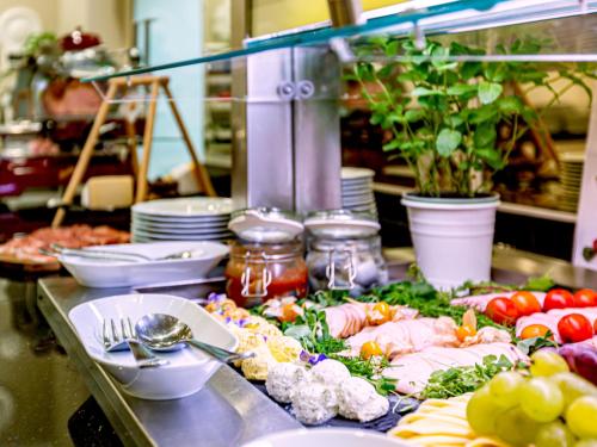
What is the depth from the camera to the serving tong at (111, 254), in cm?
147.8
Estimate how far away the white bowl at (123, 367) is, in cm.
94.5
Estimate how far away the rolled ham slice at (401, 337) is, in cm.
106.5
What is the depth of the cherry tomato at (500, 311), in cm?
118.3
